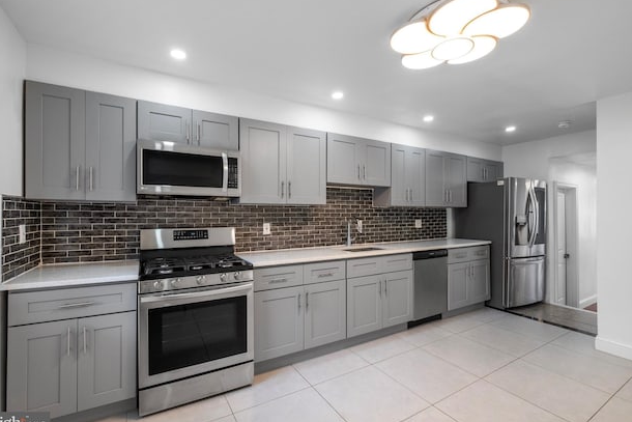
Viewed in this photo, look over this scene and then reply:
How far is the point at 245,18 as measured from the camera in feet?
5.86

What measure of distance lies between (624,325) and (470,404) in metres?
2.01

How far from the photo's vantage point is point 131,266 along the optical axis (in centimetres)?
221

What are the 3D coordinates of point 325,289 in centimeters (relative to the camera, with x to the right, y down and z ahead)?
(9, 74, 276)

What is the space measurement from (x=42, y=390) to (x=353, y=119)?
11.4ft

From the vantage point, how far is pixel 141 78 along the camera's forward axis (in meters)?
2.35

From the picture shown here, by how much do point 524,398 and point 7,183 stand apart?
371cm

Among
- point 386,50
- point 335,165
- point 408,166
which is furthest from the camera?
point 408,166

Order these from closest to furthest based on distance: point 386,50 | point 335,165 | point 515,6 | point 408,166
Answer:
point 515,6
point 386,50
point 335,165
point 408,166

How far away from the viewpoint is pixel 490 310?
13.4 ft

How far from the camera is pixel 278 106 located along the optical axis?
296 centimetres

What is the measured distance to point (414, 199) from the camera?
12.7 feet

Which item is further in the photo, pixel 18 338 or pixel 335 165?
pixel 335 165

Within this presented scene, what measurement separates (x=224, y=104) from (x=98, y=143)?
1.05 meters

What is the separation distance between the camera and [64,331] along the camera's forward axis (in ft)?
5.76

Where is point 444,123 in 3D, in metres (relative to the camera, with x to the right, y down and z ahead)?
(1.68, -1.14, 3.88)

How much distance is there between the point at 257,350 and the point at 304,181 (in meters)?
1.61

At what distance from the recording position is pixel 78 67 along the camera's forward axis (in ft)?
7.00

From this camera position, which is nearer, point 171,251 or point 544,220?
point 171,251

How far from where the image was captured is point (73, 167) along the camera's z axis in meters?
2.05

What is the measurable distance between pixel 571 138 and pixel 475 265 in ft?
7.60

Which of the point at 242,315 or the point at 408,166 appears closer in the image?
the point at 242,315

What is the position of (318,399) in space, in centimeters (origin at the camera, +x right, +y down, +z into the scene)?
(2, 136, 210)
